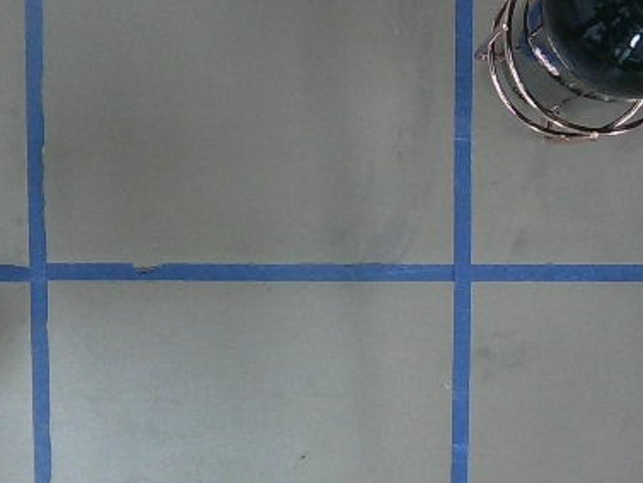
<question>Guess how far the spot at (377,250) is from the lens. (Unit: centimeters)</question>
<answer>45.5</answer>
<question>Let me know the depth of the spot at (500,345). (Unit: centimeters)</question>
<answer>45.3</answer>
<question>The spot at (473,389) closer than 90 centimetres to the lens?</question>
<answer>Yes</answer>
